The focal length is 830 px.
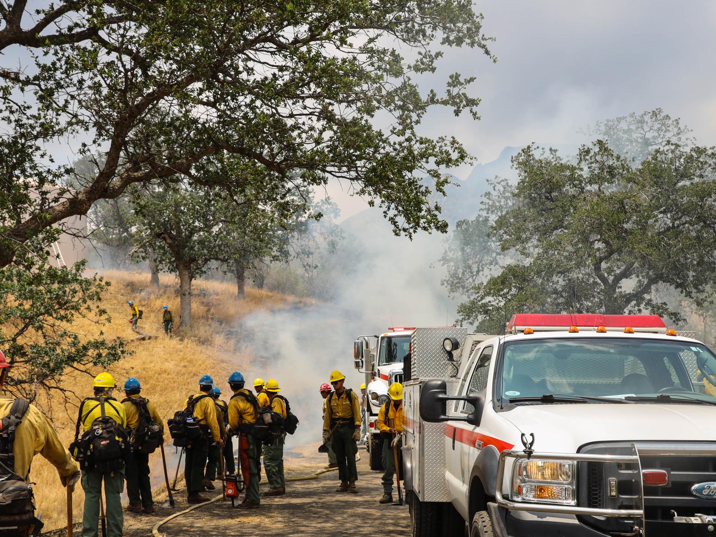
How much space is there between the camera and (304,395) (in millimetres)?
40765

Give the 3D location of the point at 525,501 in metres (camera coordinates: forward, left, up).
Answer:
(4.77, -0.97, -1.35)

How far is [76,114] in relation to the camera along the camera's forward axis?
12.3 m

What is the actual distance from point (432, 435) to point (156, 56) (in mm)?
6094

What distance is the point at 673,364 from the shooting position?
6.37 meters

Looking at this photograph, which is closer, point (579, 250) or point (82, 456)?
point (82, 456)

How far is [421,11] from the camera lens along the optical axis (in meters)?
19.3

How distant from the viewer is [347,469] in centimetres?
1453

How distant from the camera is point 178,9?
9.91 meters

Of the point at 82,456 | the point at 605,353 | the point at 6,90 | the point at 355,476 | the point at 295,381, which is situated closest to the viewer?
the point at 605,353

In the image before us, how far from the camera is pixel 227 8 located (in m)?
10.5

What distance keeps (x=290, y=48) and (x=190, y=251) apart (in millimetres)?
29518

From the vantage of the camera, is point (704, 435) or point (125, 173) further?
point (125, 173)

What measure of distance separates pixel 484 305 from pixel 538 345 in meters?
28.1

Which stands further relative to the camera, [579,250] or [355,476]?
[579,250]

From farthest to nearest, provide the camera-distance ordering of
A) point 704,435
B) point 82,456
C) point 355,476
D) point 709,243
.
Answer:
point 709,243 > point 355,476 > point 82,456 > point 704,435

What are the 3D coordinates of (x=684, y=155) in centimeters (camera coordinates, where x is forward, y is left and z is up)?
(3264, -1256, 433)

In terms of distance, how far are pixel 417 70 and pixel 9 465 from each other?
2030 centimetres

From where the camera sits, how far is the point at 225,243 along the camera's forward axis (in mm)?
39860

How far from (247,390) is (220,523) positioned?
6.98 feet

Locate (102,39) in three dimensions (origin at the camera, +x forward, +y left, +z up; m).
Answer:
(11.76, 3.63, 3.23)

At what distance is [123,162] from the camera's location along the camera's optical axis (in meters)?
12.7

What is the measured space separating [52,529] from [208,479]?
13.0ft
